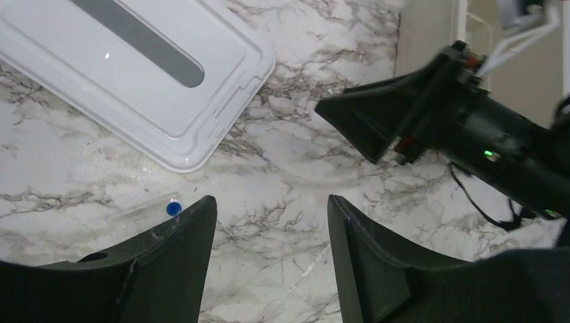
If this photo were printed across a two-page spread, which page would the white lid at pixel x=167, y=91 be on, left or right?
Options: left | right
left
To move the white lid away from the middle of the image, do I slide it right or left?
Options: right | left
left
